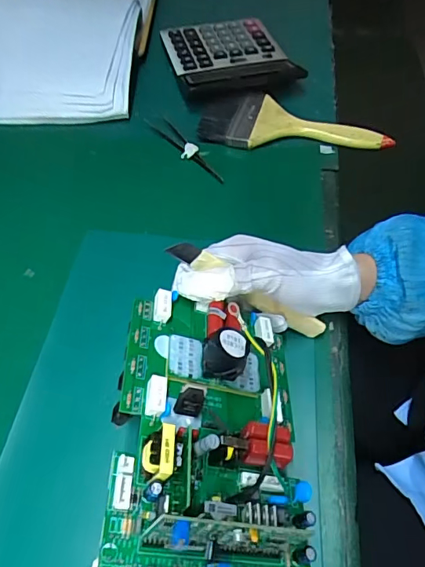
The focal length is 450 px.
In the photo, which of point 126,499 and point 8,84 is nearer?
point 126,499

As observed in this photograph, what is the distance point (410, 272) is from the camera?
341 millimetres

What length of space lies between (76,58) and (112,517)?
50.4cm

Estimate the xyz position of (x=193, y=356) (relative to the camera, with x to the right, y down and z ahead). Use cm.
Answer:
(-1.3, 4.7, 29.7)

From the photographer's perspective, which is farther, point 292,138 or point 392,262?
point 292,138

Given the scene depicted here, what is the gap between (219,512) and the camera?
0.226 meters

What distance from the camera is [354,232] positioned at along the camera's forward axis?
7.110ft

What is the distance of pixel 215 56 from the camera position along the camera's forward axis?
598 millimetres

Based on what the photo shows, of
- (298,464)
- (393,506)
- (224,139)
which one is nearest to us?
(298,464)

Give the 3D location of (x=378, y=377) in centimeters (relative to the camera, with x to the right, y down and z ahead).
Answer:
(16.6, 9.4, 45.5)

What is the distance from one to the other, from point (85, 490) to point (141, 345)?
0.135 metres

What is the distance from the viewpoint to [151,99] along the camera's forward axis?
55.8cm

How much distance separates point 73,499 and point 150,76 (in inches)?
19.33

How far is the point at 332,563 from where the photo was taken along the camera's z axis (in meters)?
0.282

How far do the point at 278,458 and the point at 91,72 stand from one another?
18.51 inches

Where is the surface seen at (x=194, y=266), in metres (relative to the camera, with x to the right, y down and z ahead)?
(-0.013, -0.013, 0.338)

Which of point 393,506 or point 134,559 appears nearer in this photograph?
point 134,559

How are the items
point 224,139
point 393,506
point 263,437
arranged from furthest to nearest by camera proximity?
point 224,139
point 393,506
point 263,437

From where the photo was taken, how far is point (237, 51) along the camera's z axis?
595mm

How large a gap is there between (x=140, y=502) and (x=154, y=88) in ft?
1.604

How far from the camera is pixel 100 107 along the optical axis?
1.736ft

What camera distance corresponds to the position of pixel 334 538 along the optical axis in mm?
290

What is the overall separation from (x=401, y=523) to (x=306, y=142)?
39.7 cm
